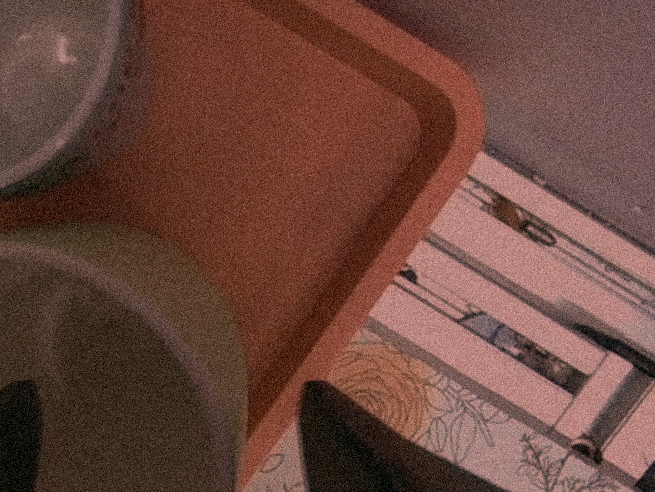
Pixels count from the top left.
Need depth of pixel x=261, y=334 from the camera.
22.6 centimeters

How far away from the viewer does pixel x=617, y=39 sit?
16.4 centimeters

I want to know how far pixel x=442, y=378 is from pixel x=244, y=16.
12.8 centimeters

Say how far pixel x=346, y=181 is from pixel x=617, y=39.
8.2 centimeters

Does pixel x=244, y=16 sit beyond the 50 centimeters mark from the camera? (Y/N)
N

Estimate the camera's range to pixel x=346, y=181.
22.5 centimeters

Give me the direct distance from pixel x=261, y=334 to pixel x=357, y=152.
6.0 centimeters

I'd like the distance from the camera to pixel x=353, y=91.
22.3 centimeters

